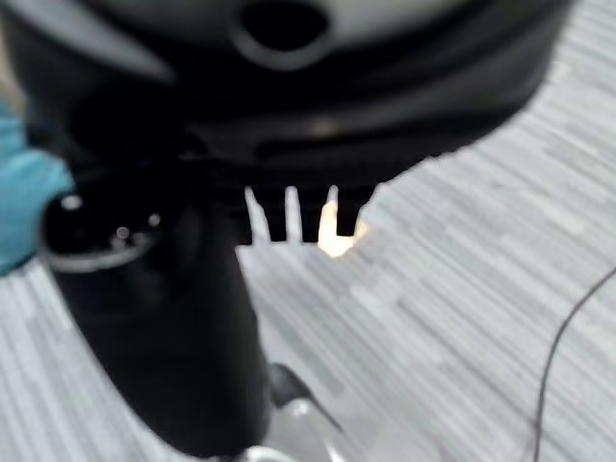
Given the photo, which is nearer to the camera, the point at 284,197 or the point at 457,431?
the point at 284,197

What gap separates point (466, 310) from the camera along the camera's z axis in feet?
2.07

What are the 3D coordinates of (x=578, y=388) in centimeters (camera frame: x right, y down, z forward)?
(53.1, 28.8, 55.9)

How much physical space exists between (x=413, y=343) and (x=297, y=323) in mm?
251

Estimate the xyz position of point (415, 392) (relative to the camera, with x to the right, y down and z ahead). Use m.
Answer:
(0.215, 0.301, 0.579)

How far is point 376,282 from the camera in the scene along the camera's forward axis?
2.210ft

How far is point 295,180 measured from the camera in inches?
2.72

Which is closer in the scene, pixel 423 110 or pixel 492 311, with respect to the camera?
pixel 423 110

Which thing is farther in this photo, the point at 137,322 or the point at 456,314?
the point at 456,314

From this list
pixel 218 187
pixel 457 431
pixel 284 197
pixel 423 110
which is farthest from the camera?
pixel 457 431

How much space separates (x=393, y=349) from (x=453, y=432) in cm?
17.6

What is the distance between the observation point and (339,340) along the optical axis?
632 mm

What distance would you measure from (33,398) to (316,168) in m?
0.92

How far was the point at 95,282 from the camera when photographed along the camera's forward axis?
57mm

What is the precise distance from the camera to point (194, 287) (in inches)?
2.76

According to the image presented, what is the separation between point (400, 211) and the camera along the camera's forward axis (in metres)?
0.74

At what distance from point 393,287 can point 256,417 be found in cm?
59.4

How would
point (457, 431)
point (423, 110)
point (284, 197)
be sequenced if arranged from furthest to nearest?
point (457, 431) → point (284, 197) → point (423, 110)

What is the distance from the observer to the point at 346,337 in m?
0.63

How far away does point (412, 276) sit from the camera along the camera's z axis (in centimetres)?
67.1

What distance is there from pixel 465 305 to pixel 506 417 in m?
0.21

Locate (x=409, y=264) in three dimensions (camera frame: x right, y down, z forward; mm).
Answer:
(242, 55, 685)

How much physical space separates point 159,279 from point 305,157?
40 millimetres
